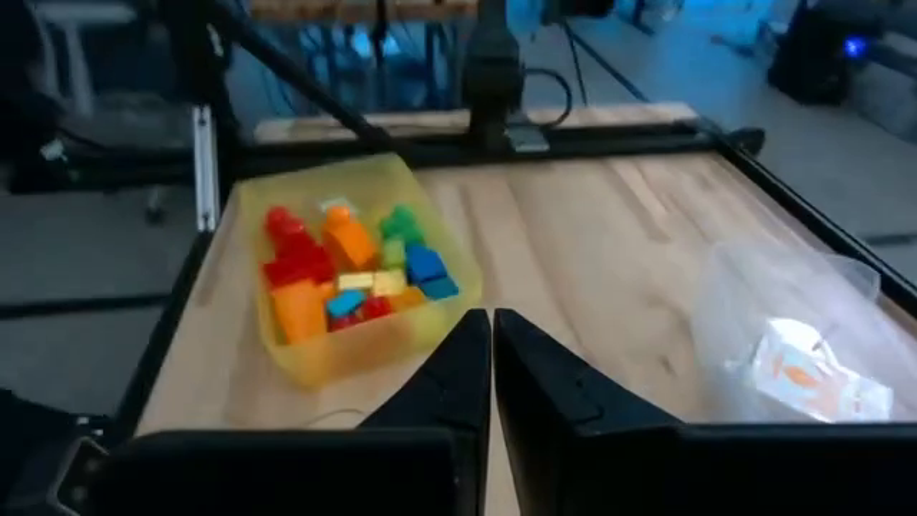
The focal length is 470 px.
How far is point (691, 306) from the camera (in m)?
0.47
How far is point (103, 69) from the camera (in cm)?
155.5
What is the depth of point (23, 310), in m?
1.65
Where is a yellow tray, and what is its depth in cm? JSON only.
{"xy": [374, 181], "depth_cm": 57.6}
